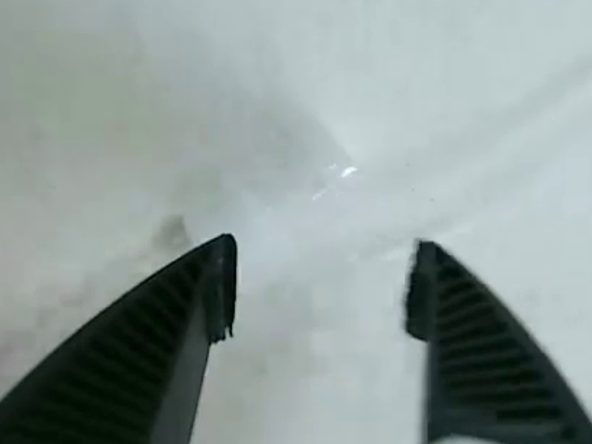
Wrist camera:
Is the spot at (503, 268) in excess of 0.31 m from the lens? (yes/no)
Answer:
No
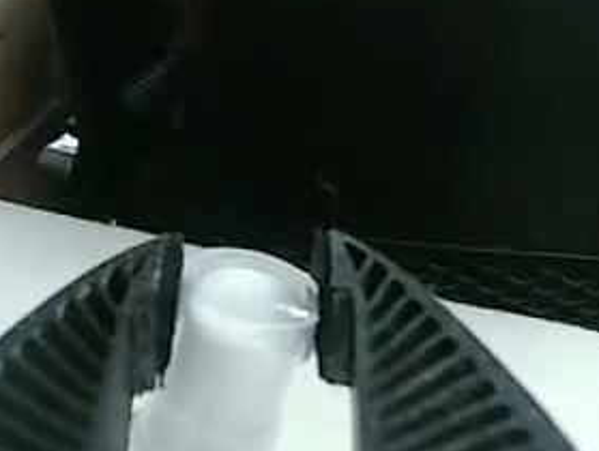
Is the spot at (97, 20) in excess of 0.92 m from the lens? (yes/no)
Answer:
No
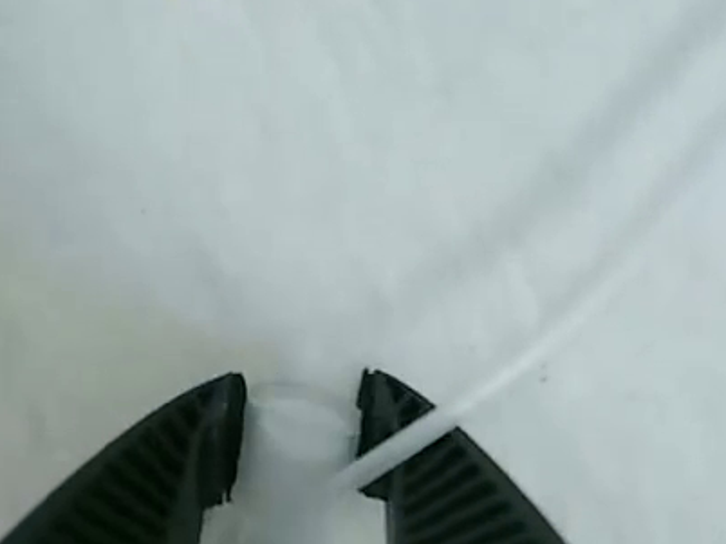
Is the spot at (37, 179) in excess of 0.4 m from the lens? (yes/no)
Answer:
No
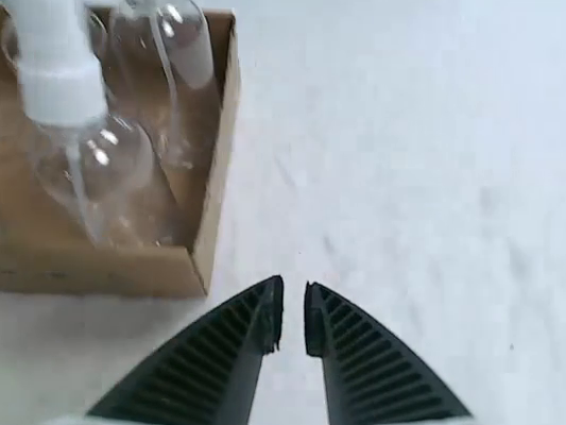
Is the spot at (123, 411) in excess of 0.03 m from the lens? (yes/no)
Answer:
Yes
